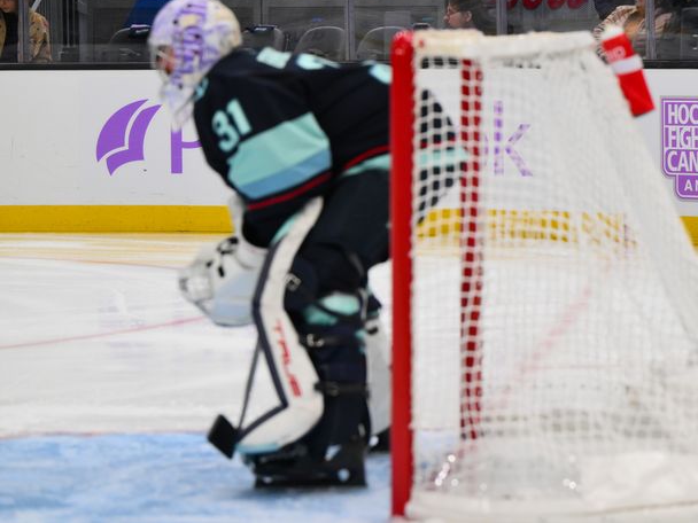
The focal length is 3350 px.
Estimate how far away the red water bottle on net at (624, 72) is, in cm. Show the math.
Edge pixels: (607, 29), (650, 113)
Real size ~ 20.5 cm
Size in pixels = sqrt((650 - 607)**2 + (113 - 29)**2) = 94 px
Depth = focal length * real size / size in pixels = 3350 * 20.5 / 94 = 730.6 cm
